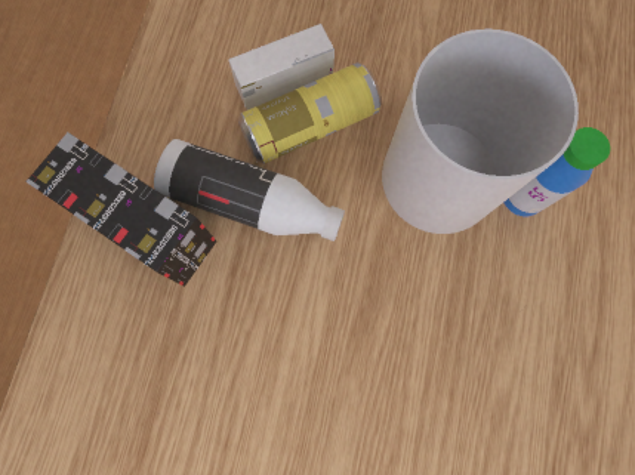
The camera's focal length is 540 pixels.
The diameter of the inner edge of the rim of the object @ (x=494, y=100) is 10.9 centimeters.
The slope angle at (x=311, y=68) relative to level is 90°.
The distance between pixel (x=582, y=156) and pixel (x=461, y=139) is 15.0 centimeters.
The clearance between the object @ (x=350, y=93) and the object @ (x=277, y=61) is 1.1 centimeters.
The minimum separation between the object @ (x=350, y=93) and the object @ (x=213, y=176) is 0.6 centimeters.
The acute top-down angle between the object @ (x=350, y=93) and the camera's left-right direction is 26°.
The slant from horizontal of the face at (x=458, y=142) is 0°.
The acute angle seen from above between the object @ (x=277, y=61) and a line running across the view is 24°.
